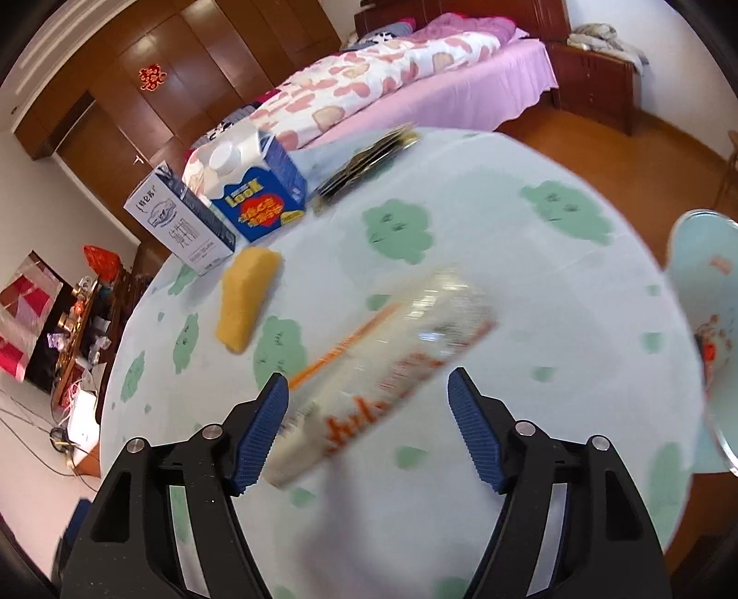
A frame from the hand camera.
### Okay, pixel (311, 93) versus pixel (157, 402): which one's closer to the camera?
pixel (157, 402)

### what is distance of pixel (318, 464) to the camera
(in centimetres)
12.9

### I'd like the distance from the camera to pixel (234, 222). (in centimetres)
25.8

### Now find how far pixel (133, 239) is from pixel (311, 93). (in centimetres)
350.9

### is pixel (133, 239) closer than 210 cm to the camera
No.

